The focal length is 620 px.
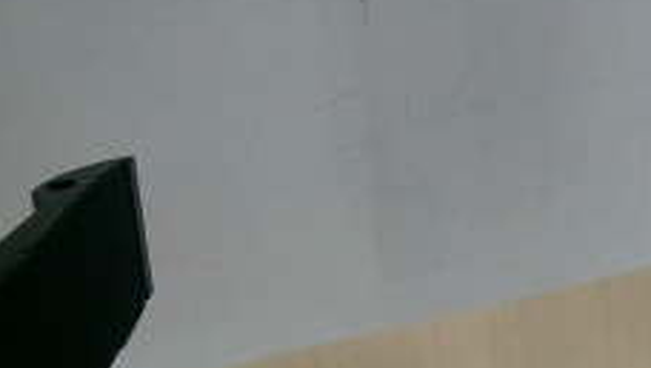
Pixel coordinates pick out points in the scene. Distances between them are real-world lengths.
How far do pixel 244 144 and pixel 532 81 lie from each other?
14.5 cm

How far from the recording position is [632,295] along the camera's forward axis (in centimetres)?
39.7

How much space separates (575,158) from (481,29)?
92mm

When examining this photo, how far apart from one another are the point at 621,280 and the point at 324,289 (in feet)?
0.64

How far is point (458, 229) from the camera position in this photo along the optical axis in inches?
13.20

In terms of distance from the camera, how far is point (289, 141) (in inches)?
11.92

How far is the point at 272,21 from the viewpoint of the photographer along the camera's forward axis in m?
0.28

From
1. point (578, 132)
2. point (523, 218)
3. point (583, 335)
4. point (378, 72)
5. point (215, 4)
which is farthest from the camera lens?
point (583, 335)

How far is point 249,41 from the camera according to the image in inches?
10.99

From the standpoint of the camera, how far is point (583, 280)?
36.2 centimetres

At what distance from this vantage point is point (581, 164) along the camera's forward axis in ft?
1.06

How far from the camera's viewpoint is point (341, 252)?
0.34 metres

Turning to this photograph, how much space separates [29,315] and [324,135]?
0.767 ft

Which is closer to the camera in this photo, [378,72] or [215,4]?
[215,4]

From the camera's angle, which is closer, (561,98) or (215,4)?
(215,4)

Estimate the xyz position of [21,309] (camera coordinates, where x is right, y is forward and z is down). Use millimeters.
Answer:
(-34, 73, 14)

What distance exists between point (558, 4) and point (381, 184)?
0.405 feet

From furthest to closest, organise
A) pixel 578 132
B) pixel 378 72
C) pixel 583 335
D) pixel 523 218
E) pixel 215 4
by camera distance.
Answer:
pixel 583 335 → pixel 523 218 → pixel 578 132 → pixel 378 72 → pixel 215 4

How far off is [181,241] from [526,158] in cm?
18.3

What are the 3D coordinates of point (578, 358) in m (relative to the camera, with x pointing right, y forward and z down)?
(0.172, 0.419, 0.118)

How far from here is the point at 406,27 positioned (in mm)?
282

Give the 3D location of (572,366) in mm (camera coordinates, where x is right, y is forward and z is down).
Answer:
(169, 422, 125)

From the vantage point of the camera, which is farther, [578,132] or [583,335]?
[583,335]
